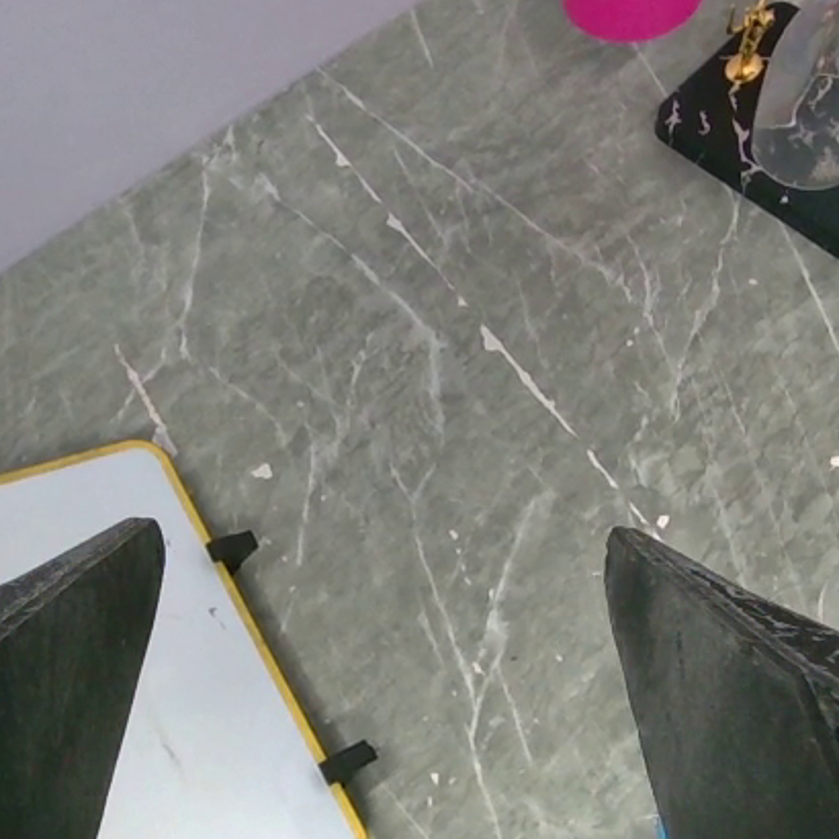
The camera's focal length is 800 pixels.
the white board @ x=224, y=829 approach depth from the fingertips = 3 cm.
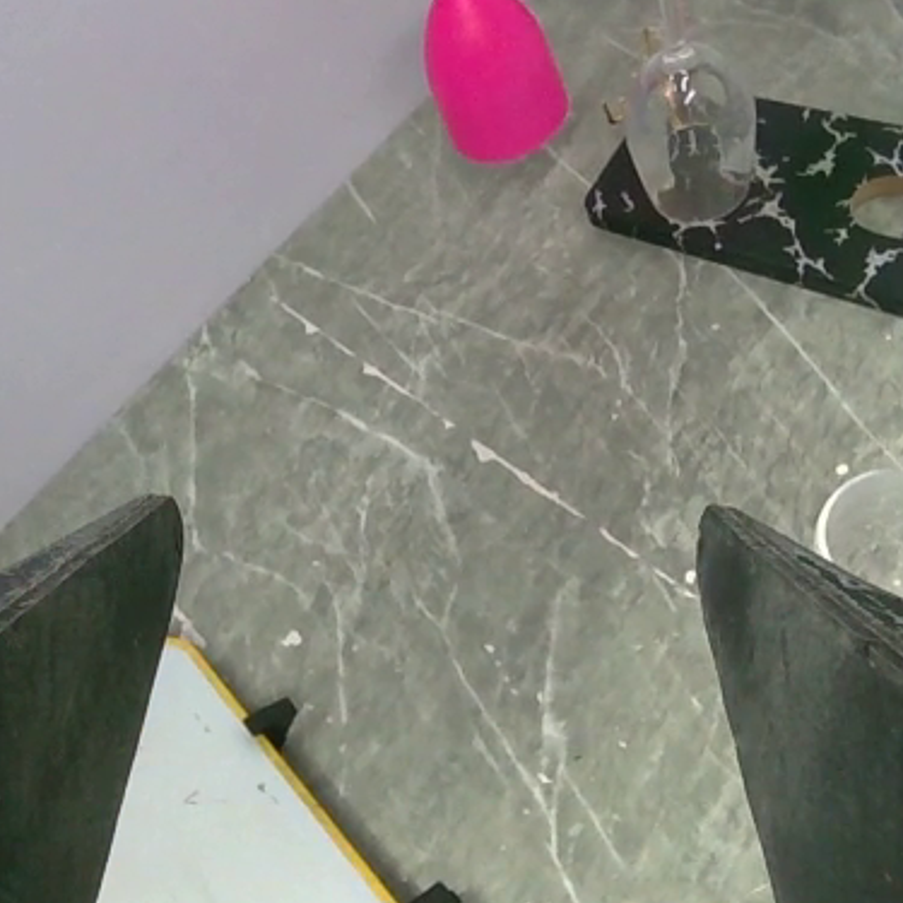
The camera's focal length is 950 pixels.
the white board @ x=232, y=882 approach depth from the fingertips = 4 cm.
